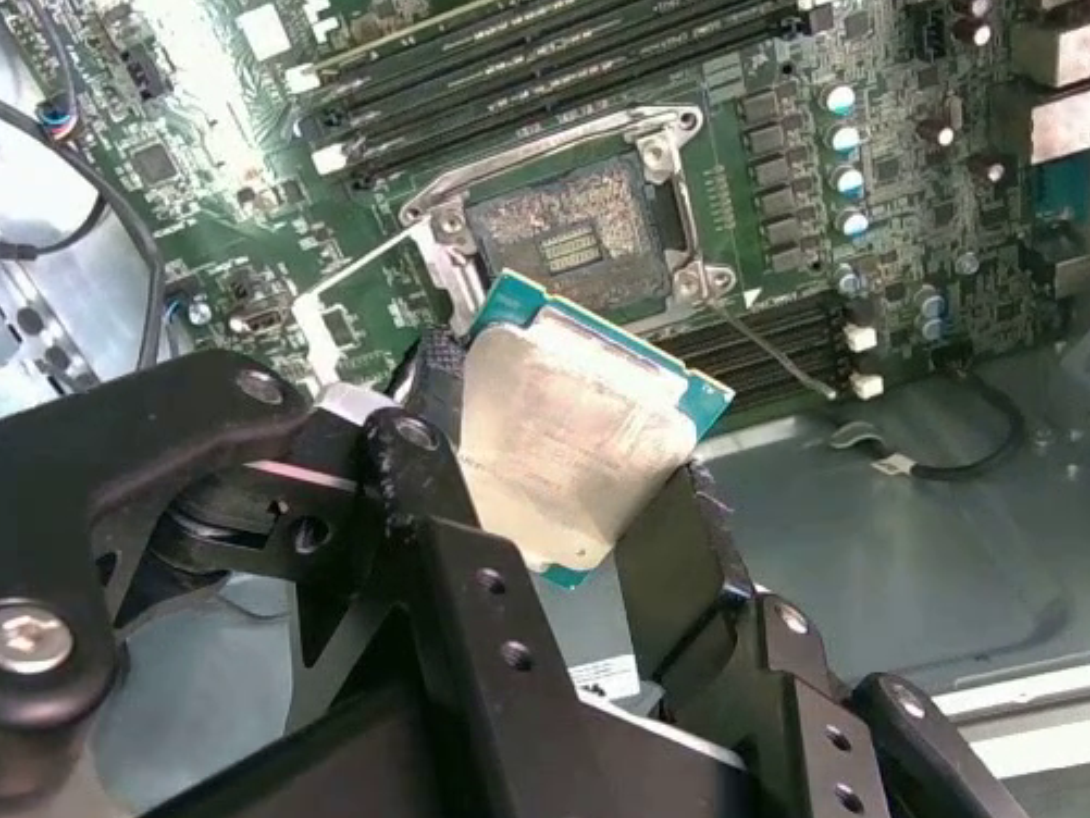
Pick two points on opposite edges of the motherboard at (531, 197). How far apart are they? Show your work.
True span ≈ 31.1 cm
Edges: (133, 197), (1088, 197)
Span in the image = 1088 - 133 = 955 px
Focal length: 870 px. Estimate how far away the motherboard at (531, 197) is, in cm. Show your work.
Depth = focal length × true span / span in the image = 870 × 31.1 / 955 = 28.3 cm
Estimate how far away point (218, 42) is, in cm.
26.1
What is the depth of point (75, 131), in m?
0.276
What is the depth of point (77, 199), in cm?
30.2
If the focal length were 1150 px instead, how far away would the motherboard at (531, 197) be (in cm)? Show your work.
Depth = focal length × true span / span in the image = 1150 × 31.1 / 955 = 37.5 cm
